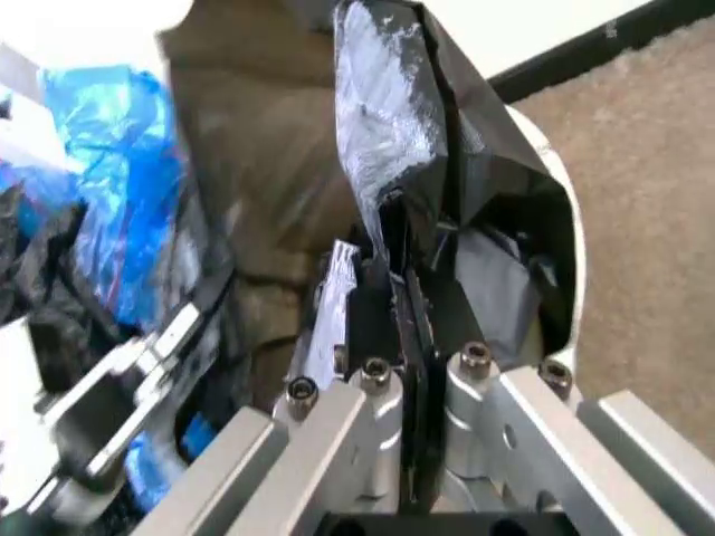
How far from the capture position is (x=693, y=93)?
17.20 inches

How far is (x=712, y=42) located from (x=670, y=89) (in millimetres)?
54

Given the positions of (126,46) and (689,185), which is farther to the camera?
(126,46)

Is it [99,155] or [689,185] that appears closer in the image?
[689,185]

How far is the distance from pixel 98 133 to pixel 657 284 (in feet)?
2.663

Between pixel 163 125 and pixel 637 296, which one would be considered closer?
pixel 637 296

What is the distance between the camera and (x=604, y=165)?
18.74 inches

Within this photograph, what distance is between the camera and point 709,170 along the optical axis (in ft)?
1.347

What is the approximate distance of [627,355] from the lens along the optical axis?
41.7 centimetres

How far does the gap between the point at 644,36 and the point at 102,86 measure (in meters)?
0.805

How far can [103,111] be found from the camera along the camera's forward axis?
58.8 cm

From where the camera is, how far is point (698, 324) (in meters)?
0.387

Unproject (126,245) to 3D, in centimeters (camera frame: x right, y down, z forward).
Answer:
(-39.6, -3.3, 62.8)

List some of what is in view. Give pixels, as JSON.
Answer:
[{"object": "bag", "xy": [387, 101]}]

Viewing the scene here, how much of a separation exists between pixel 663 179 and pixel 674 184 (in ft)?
0.040

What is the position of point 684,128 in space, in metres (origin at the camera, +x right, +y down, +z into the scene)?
(0.401, -0.128, 0.433)

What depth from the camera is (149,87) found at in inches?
23.90

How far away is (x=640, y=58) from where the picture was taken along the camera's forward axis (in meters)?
0.477
